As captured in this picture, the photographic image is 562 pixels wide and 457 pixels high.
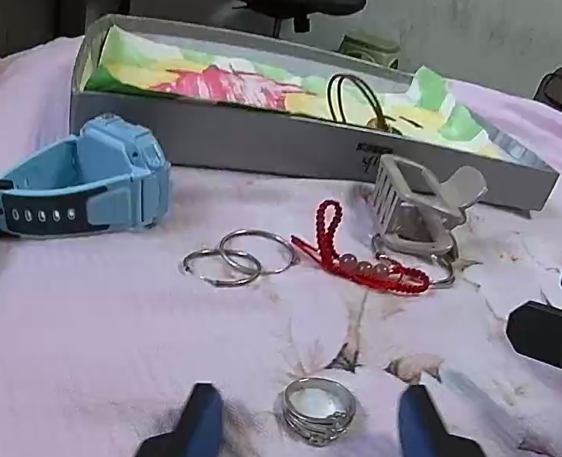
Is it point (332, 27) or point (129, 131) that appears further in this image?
point (332, 27)

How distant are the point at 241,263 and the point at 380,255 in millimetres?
71

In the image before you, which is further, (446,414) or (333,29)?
(333,29)

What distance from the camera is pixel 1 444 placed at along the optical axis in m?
0.09

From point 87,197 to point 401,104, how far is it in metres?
0.41

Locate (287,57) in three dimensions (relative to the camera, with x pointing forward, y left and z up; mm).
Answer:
(477, -5, 179)

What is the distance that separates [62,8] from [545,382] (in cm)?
106.5

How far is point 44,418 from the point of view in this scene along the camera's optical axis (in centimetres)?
10.0

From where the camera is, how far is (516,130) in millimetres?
574

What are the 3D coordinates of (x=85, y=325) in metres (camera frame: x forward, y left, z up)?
(0.133, 0.059, -0.028)

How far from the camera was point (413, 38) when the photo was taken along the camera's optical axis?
223.1 cm

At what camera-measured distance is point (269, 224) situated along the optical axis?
21.1cm

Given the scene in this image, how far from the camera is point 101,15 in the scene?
186.5 centimetres

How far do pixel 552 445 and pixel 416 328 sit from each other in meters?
0.07

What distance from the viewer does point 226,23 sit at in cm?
205.2

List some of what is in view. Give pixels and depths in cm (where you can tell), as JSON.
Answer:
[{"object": "light blue watch", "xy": [70, 202], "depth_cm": 16.5}, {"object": "grey tray", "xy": [287, 140], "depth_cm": 25.0}, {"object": "red beaded cord", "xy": [390, 276]}, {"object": "silver ring", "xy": [320, 411]}]

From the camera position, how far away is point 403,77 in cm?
52.1
